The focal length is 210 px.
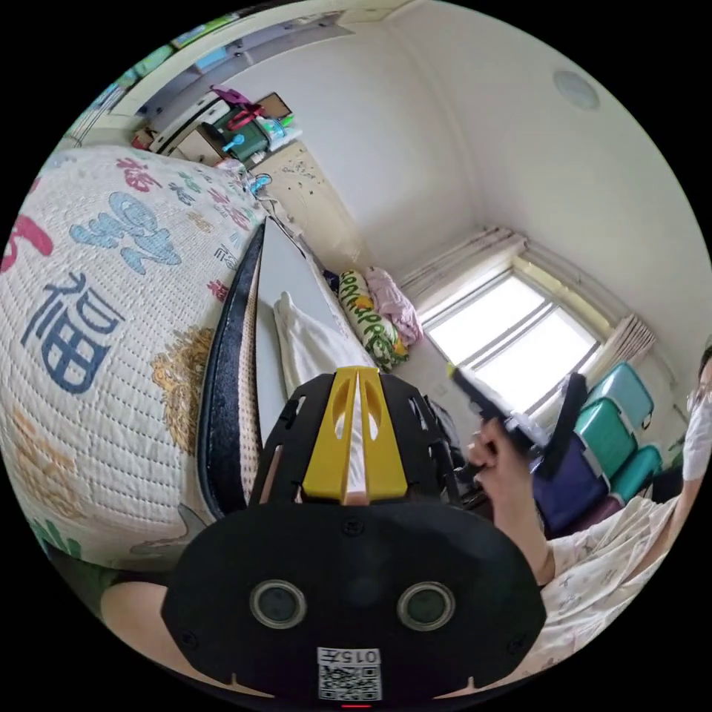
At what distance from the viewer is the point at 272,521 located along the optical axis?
0.149ft

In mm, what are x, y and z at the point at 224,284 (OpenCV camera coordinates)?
(-249, -148, 326)

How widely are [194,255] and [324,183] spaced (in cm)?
238.6

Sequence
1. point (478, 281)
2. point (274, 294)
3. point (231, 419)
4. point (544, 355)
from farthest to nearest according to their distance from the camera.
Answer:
point (478, 281)
point (544, 355)
point (274, 294)
point (231, 419)

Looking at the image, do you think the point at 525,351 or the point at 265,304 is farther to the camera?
the point at 525,351

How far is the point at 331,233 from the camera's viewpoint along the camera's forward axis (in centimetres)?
227.3

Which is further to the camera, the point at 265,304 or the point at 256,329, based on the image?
the point at 265,304

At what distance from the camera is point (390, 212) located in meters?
2.314

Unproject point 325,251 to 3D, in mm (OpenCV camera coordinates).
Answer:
(-412, -1423, 2416)

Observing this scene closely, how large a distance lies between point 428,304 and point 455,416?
4.497ft

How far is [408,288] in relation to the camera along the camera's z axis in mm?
2640

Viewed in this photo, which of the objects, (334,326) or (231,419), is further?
(334,326)

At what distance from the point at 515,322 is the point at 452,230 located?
1.784 m

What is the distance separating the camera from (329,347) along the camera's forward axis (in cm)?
44.2

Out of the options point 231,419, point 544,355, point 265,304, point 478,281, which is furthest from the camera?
point 478,281

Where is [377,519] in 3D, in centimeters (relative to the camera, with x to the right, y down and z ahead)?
(0.5, 4.2, 4.7)

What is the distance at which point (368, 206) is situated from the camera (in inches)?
85.94

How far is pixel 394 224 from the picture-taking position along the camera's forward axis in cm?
244.2

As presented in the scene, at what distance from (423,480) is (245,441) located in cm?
18.7

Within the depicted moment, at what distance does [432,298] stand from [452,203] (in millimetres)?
1699

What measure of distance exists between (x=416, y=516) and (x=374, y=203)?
2.972m

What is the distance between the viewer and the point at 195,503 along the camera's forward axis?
0.109 meters

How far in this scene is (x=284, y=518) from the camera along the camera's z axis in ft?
0.153
